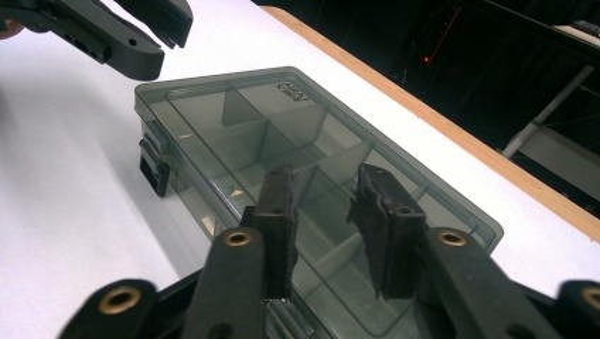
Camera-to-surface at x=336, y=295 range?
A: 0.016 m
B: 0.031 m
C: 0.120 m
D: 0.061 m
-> C
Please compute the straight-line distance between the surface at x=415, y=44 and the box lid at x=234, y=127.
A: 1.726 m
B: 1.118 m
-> A
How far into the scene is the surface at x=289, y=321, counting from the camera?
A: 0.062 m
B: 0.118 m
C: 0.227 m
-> B
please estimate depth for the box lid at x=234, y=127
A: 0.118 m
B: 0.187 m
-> B
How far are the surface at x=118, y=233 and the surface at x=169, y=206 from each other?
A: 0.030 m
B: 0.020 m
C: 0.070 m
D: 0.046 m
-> A
